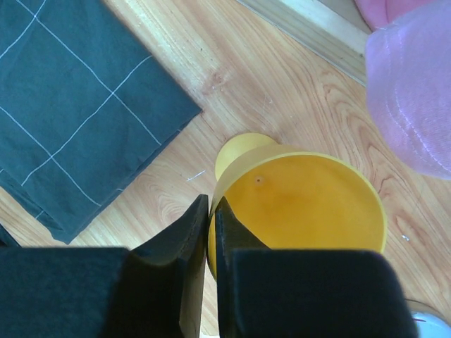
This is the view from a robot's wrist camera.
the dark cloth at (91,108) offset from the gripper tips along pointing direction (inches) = 5
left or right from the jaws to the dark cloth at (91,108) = left
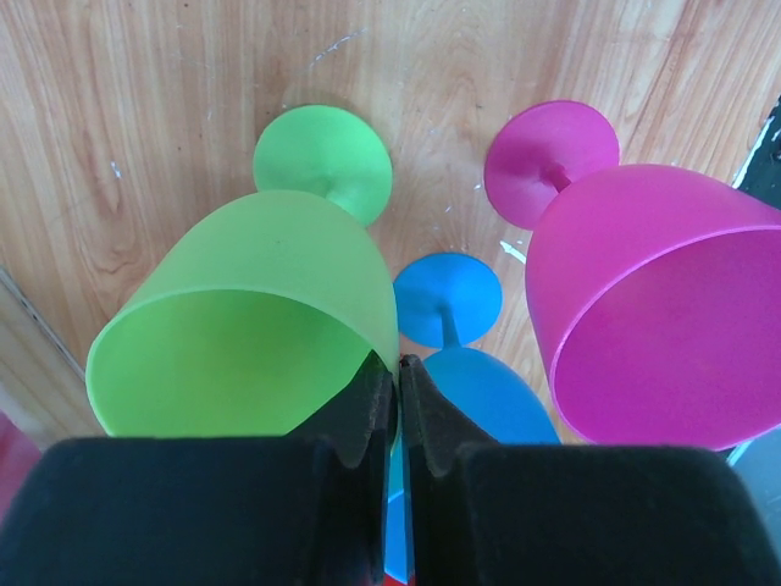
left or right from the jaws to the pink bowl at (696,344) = right
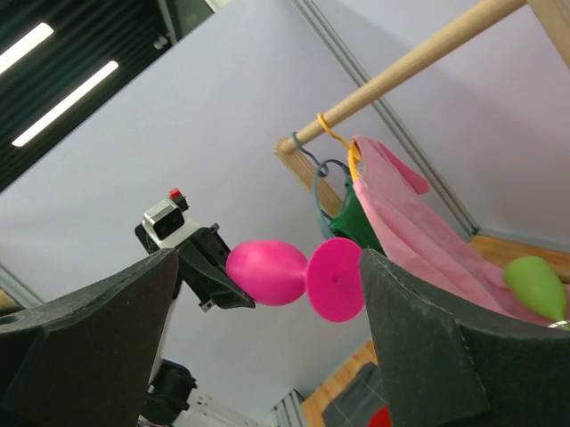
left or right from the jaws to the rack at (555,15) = right
